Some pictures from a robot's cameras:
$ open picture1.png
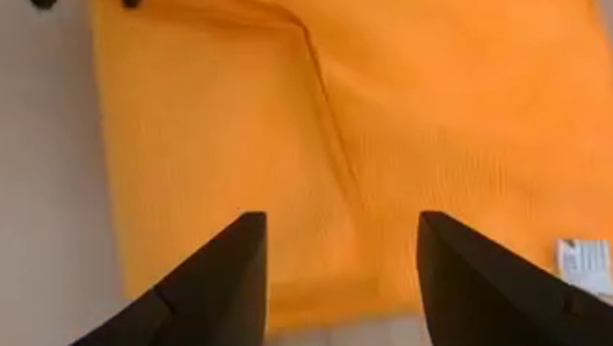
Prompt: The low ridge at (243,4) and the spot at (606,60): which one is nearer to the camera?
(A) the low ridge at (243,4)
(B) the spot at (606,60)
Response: A

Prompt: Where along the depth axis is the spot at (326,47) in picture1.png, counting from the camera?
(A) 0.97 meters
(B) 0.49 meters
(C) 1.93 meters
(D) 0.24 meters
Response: D

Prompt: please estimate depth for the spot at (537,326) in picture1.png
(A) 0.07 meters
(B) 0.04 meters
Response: A

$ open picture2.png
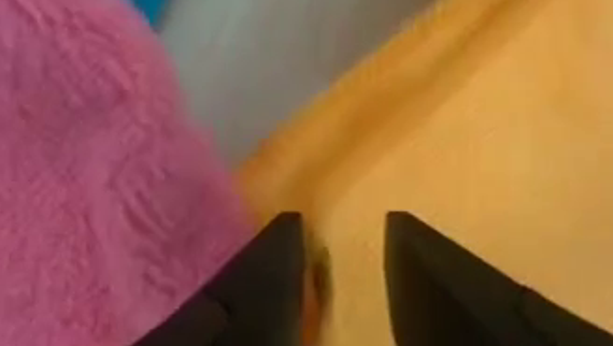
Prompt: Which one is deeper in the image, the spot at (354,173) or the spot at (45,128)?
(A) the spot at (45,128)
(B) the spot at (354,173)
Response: B

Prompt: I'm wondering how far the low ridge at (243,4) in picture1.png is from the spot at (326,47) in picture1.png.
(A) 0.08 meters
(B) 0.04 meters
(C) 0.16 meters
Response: B

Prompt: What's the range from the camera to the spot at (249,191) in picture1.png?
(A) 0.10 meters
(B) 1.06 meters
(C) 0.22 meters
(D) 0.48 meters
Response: C

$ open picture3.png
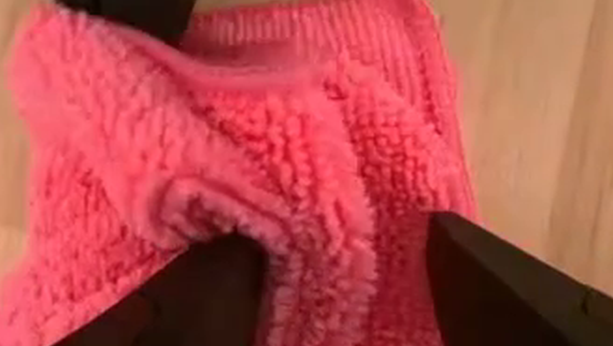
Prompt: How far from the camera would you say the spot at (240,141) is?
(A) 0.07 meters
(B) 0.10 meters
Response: B

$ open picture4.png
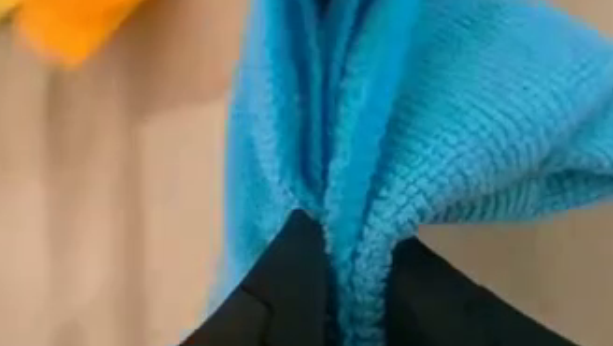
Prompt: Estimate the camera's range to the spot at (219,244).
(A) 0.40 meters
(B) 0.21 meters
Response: B

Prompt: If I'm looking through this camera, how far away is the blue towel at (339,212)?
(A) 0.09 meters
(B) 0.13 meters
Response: A

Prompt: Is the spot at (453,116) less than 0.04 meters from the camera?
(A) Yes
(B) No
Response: B

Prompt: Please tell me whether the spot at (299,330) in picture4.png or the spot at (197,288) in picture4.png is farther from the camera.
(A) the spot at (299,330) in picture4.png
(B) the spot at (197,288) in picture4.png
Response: B

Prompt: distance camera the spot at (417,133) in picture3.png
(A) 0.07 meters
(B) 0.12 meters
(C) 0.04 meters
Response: B

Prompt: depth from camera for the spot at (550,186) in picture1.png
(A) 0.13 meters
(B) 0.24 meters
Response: B

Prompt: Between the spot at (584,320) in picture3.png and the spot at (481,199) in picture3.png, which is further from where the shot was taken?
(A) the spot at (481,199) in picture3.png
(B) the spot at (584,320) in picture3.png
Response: A

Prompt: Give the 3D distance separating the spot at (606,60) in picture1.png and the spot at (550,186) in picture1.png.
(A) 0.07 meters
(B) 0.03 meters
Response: A

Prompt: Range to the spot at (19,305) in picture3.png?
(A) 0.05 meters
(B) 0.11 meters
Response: B

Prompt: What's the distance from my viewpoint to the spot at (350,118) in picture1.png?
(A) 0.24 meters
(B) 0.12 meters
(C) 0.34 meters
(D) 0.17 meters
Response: A

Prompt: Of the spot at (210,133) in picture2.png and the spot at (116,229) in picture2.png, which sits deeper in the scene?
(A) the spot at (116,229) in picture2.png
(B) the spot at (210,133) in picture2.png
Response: B

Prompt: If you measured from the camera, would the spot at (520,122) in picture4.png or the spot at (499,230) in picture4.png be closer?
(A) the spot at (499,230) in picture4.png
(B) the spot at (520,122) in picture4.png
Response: B

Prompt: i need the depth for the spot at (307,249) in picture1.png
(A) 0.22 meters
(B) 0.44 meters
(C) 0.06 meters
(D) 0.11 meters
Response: A

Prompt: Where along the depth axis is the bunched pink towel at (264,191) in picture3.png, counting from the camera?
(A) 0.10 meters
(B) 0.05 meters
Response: A

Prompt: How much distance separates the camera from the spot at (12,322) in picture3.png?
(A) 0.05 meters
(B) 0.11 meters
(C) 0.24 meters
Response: B

